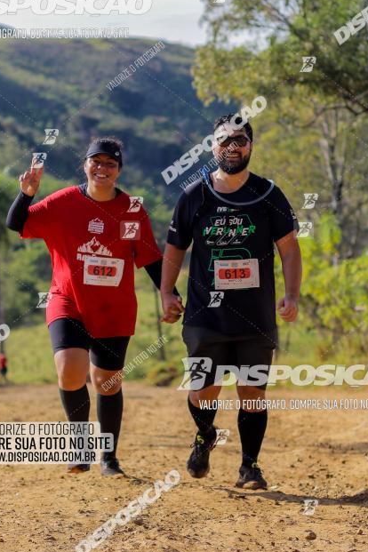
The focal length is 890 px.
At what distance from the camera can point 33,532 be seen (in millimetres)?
5341

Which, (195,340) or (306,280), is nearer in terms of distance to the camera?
(195,340)

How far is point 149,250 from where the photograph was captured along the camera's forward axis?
670cm

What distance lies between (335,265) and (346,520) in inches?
633

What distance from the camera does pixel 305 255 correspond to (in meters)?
19.4

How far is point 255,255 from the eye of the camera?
241 inches

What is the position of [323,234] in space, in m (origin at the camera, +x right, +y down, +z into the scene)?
(2.99, -0.90, 19.18)

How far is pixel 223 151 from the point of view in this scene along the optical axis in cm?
606

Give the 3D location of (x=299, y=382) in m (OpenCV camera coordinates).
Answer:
(2.20, 2.04, 17.10)

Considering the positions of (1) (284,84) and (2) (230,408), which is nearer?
(2) (230,408)

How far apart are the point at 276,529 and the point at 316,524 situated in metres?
0.34

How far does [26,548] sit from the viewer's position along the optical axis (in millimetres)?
4966

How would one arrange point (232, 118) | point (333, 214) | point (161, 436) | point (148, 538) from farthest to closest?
point (333, 214), point (161, 436), point (232, 118), point (148, 538)

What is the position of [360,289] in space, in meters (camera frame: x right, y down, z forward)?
(3.70, 0.28, 18.71)

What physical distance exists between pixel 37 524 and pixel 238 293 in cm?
200

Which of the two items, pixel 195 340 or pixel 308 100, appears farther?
pixel 308 100

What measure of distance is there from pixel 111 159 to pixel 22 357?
161 feet

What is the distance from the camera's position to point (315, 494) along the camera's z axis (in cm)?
668

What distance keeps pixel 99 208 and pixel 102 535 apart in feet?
8.12

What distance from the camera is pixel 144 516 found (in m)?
5.63

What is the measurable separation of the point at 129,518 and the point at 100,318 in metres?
1.63

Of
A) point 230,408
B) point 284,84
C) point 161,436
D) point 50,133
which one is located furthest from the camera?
point 284,84

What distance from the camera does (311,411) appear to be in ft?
39.7
